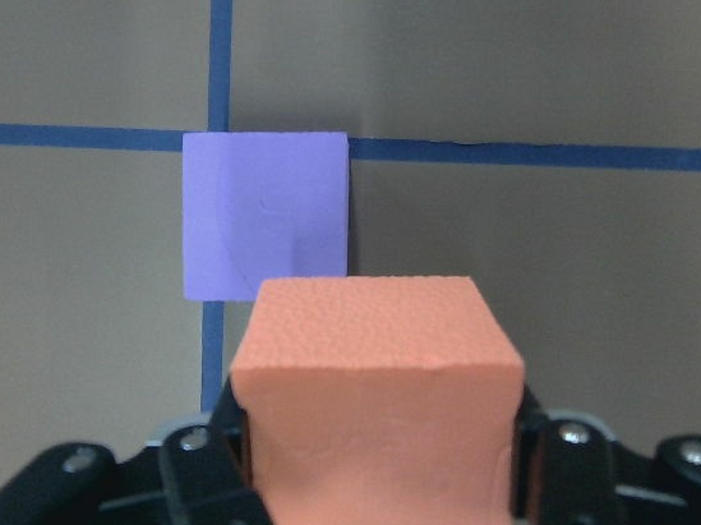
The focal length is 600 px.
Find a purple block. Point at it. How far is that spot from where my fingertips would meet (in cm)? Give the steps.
Where the fingertips would meet: at (371, 380), depth ~ 15.9 cm
Purple block: at (264, 196), depth ~ 21.3 cm
Forward = object depth - fingertip depth = 21.3 - 15.9 = 5.4 cm
Right of the fingertips ~ -3.4 cm
Down from the fingertips ~ -5.3 cm
Distance = sqrt(forward**2 + right**2 + down**2) = sqrt(5.4**2 + (-3.4)**2 + (-5.3)**2) = 8.3 cm
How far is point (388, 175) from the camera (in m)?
0.274
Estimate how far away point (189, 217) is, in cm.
21.5
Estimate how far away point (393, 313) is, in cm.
14.6
